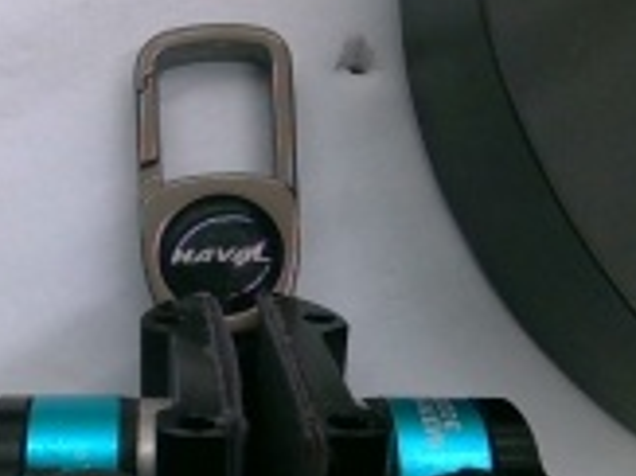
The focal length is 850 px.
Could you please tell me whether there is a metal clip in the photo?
Yes, there is.

What's the distance to the surface at (13, 48) from the camera position in cm? Leave out the unit.
11.7

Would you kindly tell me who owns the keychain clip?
The photo can't tell me that.

How far are the surface at (33, 275) and the round black badge near (224, 255) from each other in cm? Leave out the unit.
3.1

Depth reading at the surface at (423, 72) in cm? Leave out the unit.
11.6

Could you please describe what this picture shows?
A metallic keychain clip with a round emblem lies on a pale surface at the tips of a black gripper with bright blue bands, with part of a large dark rounded object to the right.

If I'm looking through this camera, how far away is the round black badge near (224, 255) in cm? Leave out the unit.
9.8

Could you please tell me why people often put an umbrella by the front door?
It makes the umbrella easy to grab on the way out when it is raining.

